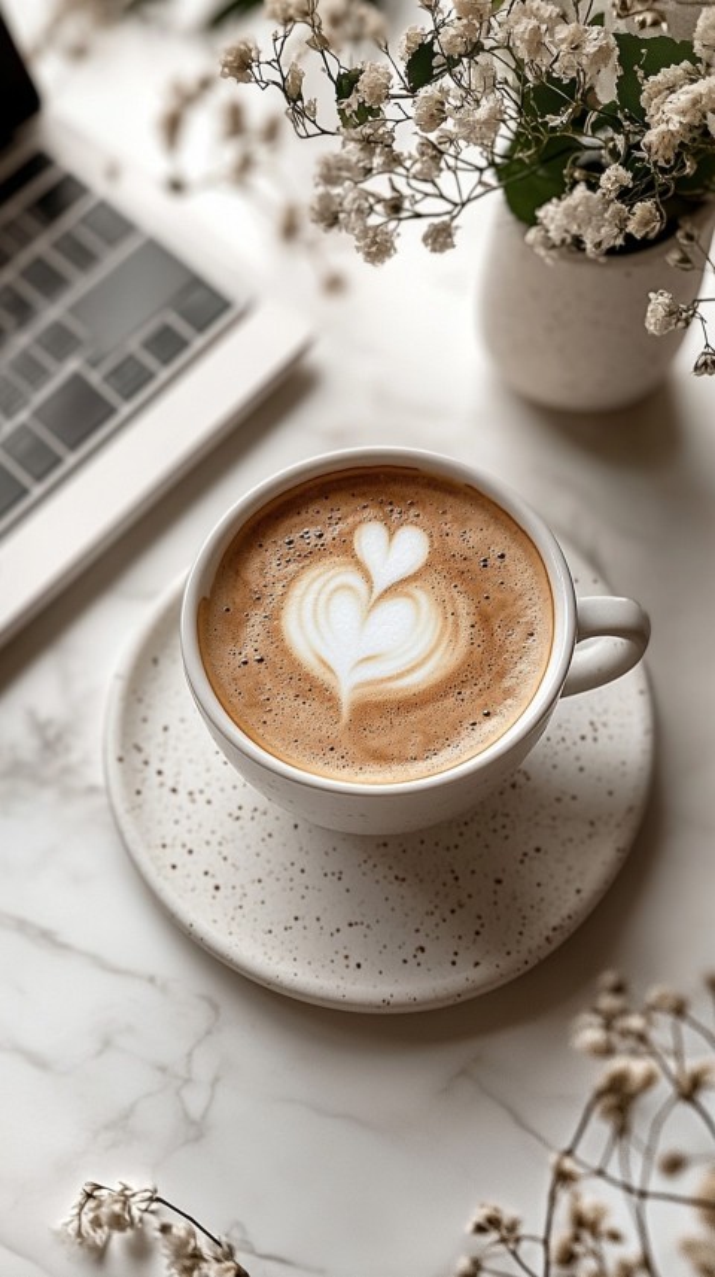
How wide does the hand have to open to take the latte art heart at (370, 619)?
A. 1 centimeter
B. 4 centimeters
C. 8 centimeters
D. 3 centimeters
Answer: B
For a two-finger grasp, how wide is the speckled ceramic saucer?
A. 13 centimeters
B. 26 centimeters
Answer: A
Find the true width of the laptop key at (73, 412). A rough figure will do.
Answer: 2 centimeters
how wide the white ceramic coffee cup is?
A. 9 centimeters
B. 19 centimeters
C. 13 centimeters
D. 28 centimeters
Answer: A
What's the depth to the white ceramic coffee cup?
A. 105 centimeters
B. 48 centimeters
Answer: B
